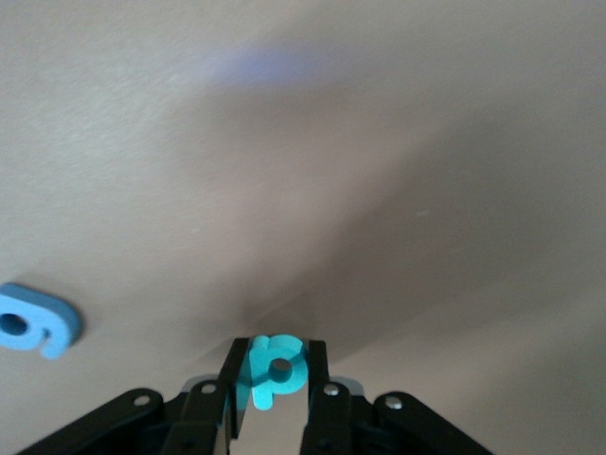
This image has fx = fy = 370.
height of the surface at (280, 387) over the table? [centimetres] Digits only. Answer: 1.8
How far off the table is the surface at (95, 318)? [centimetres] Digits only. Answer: 0.0
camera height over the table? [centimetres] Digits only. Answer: 14.2
